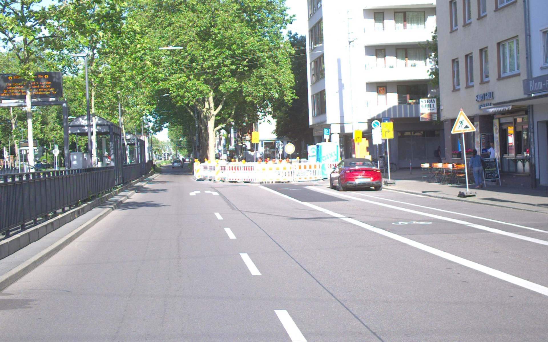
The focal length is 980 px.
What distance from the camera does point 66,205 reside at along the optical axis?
21.3 meters

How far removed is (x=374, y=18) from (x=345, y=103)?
6752 mm

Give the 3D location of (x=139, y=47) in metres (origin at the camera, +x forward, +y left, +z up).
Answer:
(34.51, 4.69, 4.22)

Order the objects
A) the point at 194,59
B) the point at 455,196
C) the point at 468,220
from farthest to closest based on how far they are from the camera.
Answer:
the point at 194,59
the point at 455,196
the point at 468,220

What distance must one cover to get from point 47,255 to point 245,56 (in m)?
65.4

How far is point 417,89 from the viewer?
74021 millimetres

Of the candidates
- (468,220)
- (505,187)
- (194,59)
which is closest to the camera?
(468,220)

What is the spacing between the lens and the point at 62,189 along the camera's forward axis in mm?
20720

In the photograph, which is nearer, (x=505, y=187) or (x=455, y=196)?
(x=455, y=196)

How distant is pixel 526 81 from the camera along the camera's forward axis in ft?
119

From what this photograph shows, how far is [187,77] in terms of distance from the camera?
7911 centimetres

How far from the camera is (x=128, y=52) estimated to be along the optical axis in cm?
3438

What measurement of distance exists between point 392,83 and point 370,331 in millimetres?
65948

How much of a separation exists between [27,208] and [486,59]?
2848 centimetres

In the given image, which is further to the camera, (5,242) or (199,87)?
(199,87)

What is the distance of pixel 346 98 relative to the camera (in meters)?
73.5

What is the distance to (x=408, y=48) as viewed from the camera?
73.7 metres

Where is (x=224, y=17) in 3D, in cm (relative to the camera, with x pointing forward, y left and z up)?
(7693, 374, 1175)

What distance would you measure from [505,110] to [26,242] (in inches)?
994

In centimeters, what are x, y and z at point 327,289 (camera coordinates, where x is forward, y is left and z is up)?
(1164, -66, -144)

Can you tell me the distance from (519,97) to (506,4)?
157 inches

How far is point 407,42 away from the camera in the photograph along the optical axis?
71980 mm

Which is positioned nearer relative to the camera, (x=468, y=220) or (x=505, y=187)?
(x=468, y=220)
